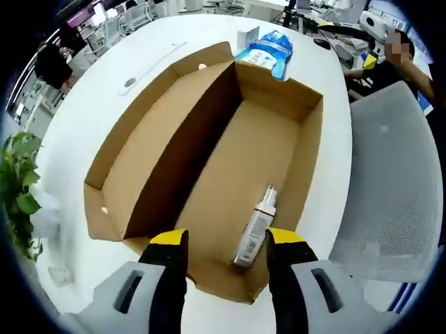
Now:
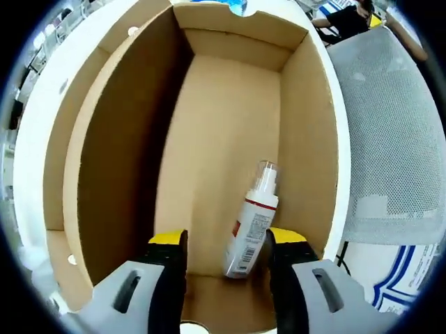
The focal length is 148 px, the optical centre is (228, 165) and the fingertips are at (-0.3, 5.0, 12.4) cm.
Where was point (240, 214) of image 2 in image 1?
[248, 216]
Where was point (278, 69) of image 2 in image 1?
[299, 120]
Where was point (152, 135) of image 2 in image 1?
[202, 149]
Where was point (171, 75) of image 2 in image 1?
[223, 110]
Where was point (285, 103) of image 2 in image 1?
[297, 147]
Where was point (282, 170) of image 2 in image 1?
[283, 193]
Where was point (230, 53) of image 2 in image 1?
[268, 102]
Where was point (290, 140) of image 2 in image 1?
[293, 172]
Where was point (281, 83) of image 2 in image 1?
[299, 132]
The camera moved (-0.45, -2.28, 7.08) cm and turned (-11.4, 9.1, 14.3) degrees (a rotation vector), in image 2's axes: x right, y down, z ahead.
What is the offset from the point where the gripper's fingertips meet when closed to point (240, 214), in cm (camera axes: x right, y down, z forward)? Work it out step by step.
Match in image 1: (248, 216)
Lens distortion: small
Corrected for the turn = (248, 216) rotated by (11.4, -9.1, -14.3) degrees = (232, 181)
Parallax in y = 181 - 214 = -33 px
Pixels from centre = 181 - 165 = 16 px
Depth = (focal length * move down - pixels from centre * move ahead) / parallax = (148 * (-2.28) - 16 * 7.08) / (-33) = (-337.44 - 113.28) / (-33) = -450.72 / (-33) = 13.7 cm
Right of the camera ≈ 1.2 cm
Down from the camera ≈ 4.7 cm
Offset = (right, down, depth) - fingertips = (1.2, 4.7, 13.7) - (-0.3, 5.0, 12.4) = (1.5, -0.3, 1.3) cm
If I closed now, would that point be between the fingertips? maybe
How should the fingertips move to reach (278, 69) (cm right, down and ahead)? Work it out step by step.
Match in image 1: (299, 120)
Lens distortion: large, but it has little effect on this depth
Corrected for the turn = (299, 120) rotated by (11.4, -9.1, -14.3) degrees = (260, 75)
Parallax in x = 260 - 278 = -18 px
Pixels from centre = 260 - 228 = 32 px
Depth = (focal length * move right - pixels from centre * move ahead) / parallax = (148 * (-0.45) - 32 * 7.08) / (-18) = (-66.6 - 226.56) / (-18) = -293.16 / (-18) = 16.3 cm
Right of the camera ≈ 6.9 cm
Down from the camera ≈ -13.4 cm
Offset = (right, down, depth) - fingertips = (6.9, -13.4, 16.3) - (-0.3, 5.0, 12.4) = (7.2, -18.4, 3.9) cm
If I closed now, would that point be between the fingertips? no
